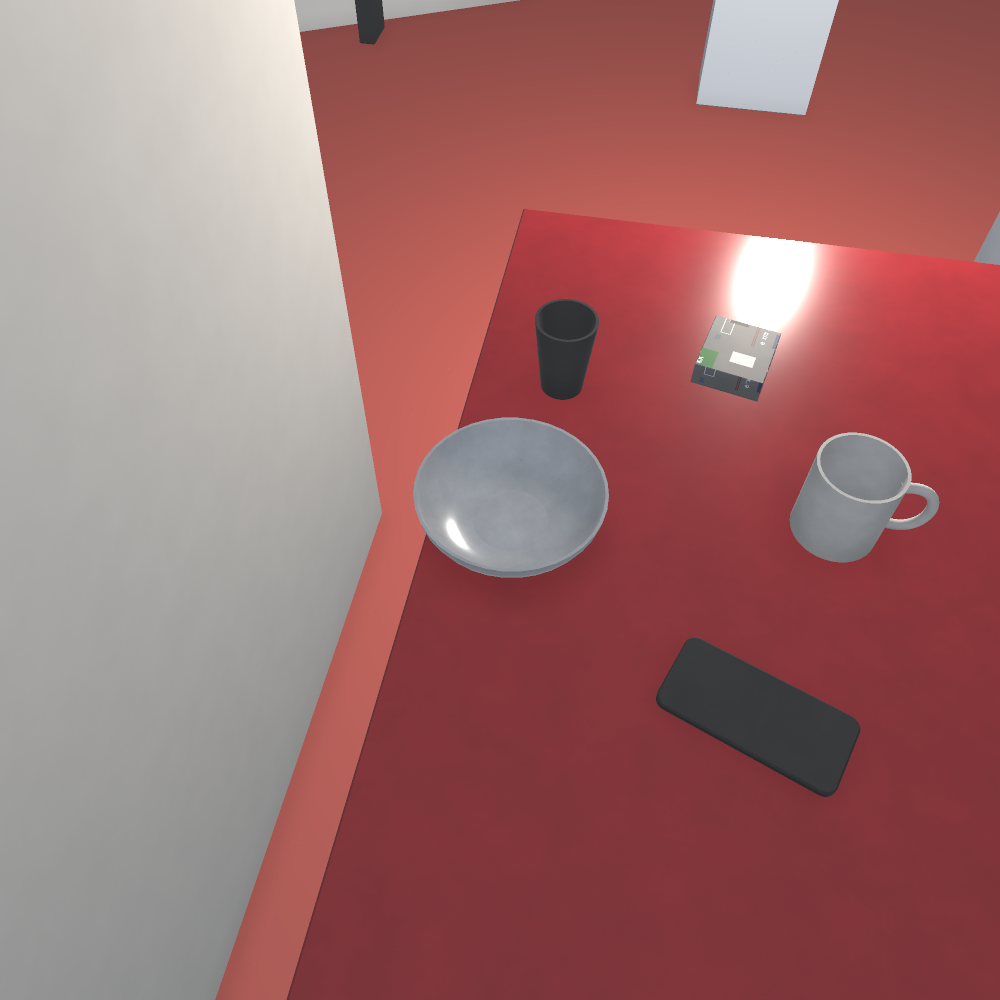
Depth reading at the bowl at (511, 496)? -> 0.88 metres
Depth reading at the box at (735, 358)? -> 0.96 metres
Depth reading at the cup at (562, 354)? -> 0.90 metres
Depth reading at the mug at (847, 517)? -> 0.78 metres
